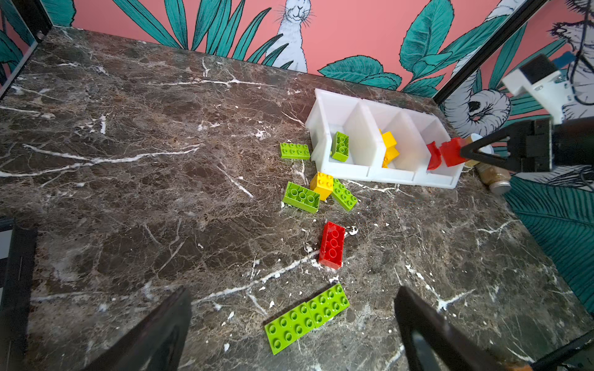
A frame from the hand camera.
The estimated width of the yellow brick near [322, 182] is 0.04 metres.
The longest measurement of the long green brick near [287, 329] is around 0.06 metres.
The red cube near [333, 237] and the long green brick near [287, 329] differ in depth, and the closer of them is the long green brick.
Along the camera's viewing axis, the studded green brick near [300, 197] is 0.37 metres out.
